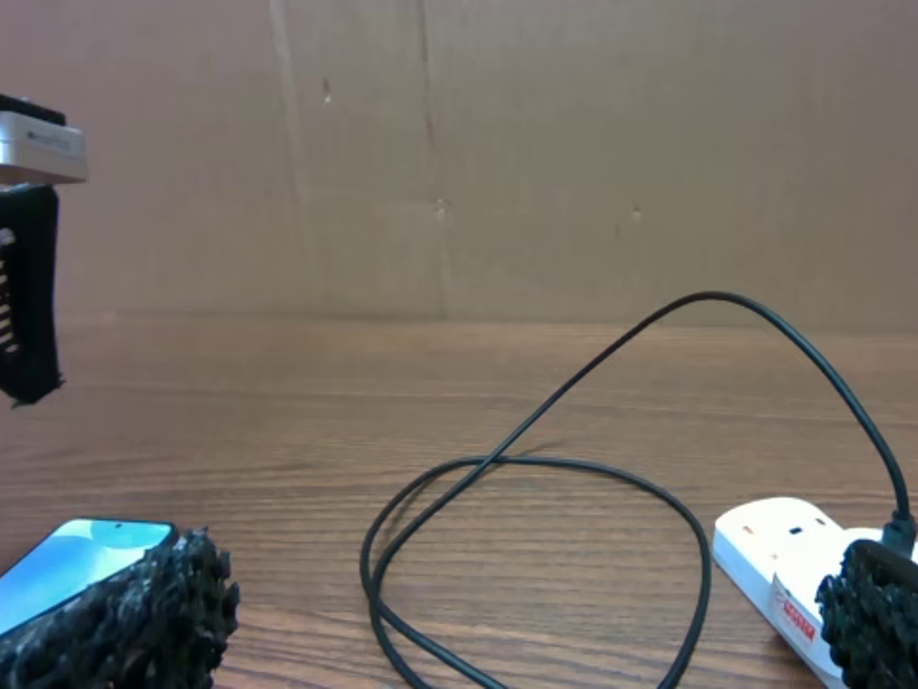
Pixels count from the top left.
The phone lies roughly thirty-seven centimetres from the fingertips.
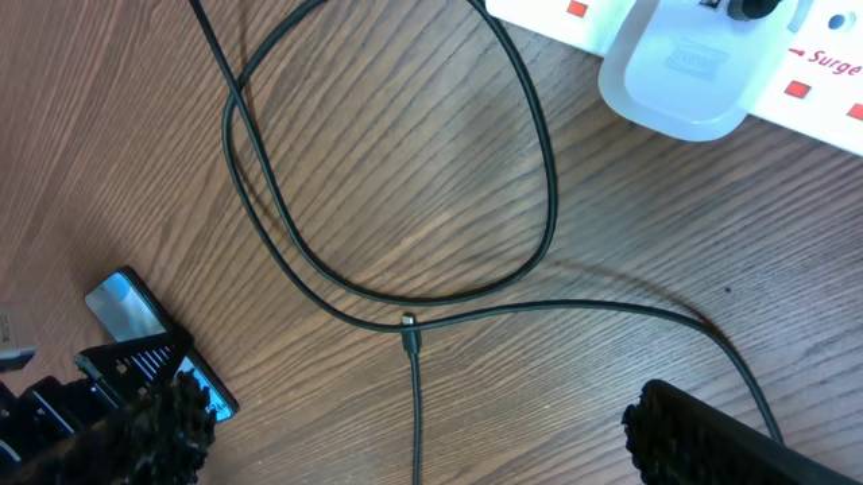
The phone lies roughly thirty-seven centimetres from the fingertips.
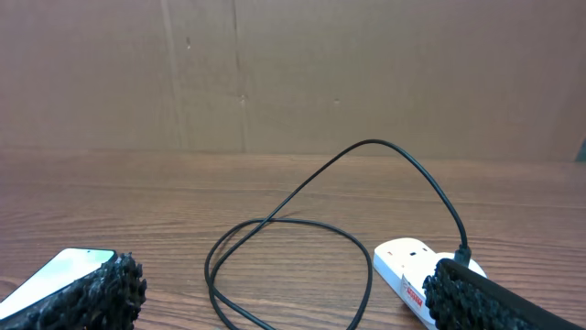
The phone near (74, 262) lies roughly thirty-seven centimetres from the fingertips.
